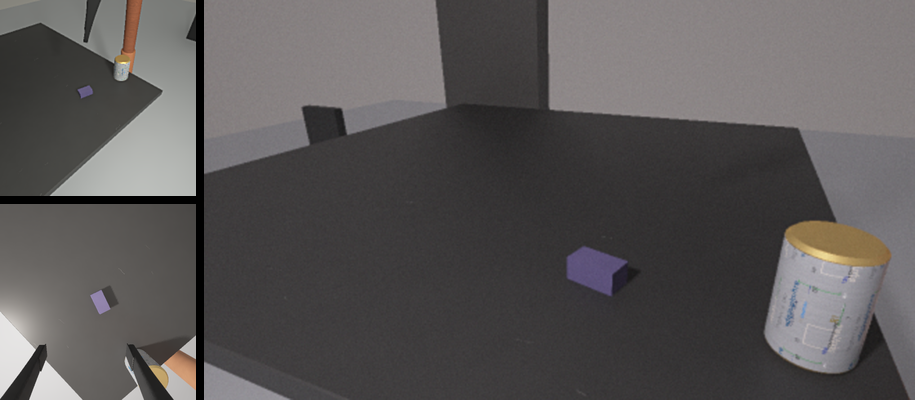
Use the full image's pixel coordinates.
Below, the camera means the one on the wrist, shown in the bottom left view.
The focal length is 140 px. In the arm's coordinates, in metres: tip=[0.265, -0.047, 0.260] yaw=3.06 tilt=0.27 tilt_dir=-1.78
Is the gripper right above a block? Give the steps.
Block: pixel (100, 301)
Spot straight below the gripper: (83, 311)
Gap right in the picture ≈ 0.048 m
Gap up in the picture ≈ 0.029 m
Picture right, in the arm's axes = (cos(yaw), sin(yaw)) = (cos(3.06), sin(3.06)) = (-0.997, 0.082)
Picture up, in the arm's axes = (-sin(yaw), cos(yaw)) = (-0.082, -0.997)
Move = gap right × picture right + gap up × picture up = 0.048 × (-0.997, 0.082) + 0.029 × (-0.082, -0.997) = (-0.050, -0.025) m
Target = tip + move = (0.265, -0.047) + (-0.050, -0.025) = (0.215, -0.072) m
Distance to move = √((-0.050)² + (-0.025)²) = 0.056 m
Lined up (within 0.02 m)? 0.056 ≥ 0.02, so no
